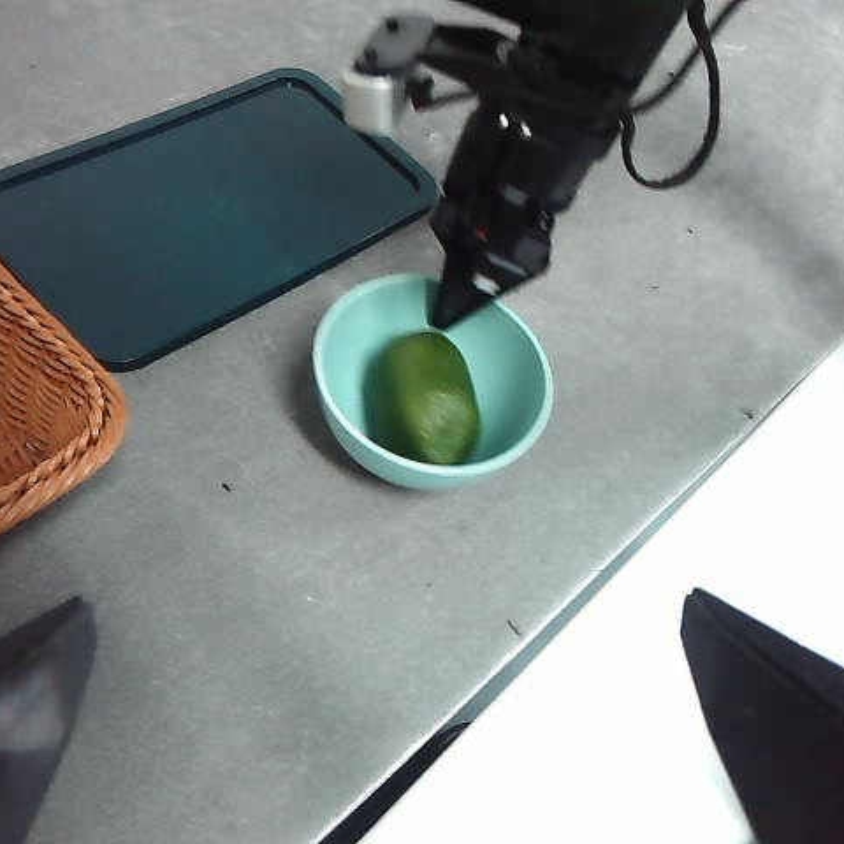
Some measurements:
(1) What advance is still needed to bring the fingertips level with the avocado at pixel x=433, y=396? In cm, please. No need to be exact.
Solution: About 27 cm
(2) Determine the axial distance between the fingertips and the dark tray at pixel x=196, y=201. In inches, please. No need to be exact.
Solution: About 16 in
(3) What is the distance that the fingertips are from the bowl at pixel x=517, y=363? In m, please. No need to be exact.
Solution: About 0.32 m
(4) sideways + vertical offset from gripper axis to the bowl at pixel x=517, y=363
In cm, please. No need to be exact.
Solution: Right 7 cm, down 5 cm
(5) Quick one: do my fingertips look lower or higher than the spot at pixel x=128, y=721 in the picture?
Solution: Higher
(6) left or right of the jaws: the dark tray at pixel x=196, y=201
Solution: Left
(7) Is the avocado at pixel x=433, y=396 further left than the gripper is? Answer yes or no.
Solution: No
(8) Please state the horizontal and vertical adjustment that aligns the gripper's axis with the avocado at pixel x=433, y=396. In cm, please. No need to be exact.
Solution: Right 2 cm, down 6 cm
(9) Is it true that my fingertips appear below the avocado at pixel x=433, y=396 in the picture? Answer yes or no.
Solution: Yes
